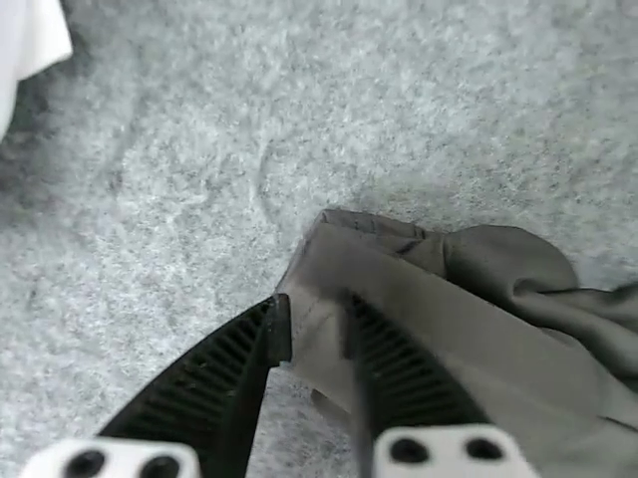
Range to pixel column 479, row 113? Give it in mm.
About 157 mm
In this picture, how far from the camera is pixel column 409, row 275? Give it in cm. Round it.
About 14 cm
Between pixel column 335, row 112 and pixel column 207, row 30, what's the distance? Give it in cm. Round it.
About 5 cm
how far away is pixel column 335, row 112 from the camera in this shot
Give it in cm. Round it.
About 16 cm
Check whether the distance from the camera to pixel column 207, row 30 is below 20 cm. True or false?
True
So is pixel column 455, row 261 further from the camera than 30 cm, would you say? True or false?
False
